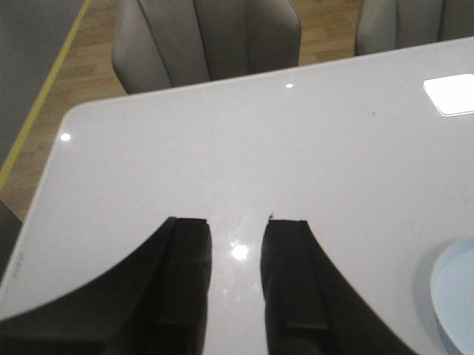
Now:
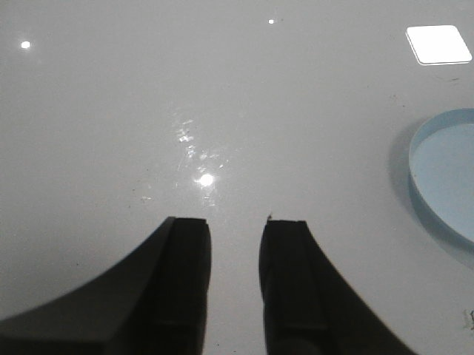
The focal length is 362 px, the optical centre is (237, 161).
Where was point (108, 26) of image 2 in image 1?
[147, 174]
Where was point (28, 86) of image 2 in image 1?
[82, 241]
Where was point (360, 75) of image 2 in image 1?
[376, 204]
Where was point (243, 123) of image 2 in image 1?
hidden
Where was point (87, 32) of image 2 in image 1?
[130, 182]
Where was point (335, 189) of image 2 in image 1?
hidden
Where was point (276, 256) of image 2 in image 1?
on the gripper
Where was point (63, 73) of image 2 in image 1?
[111, 225]
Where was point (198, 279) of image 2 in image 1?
on the gripper
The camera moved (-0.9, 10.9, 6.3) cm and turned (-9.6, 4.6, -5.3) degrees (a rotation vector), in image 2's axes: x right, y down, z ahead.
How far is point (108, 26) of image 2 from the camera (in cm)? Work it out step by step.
Same point in image 1: (147, 174)
Lens distortion: small
Without the rotation = (147, 174) rotated by (9.6, -4.6, 5.3) degrees = (116, 103)
Parallax in y = 103 - 26 = 77 px
Pixels from centre = 103 - 161 = -58 px
Depth = (focal length * move down - pixels from centre * move ahead) / parallax = (362 * 10.9 - (-58) * 6.3) / 77 = (3945.8 - (-365.4)) / 77 = 4311.2 / 77 = 56.0 cm
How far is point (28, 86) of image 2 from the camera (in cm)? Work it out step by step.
Same point in image 1: (82, 241)
Lens distortion: small
Without the rotation = (82, 241) rotated by (9.6, -4.6, 5.3) degrees = (46, 165)
Parallax in y = 165 - 86 = 79 px
Pixels from centre = 165 - 161 = 4 px
Depth = (focal length * move down - pixels from centre * move ahead) / parallax = (362 * 10.9 - 4 * 6.3) / 79 = (3945.8 - 25.2) / 79 = 3920.6 / 79 = 49.6 cm
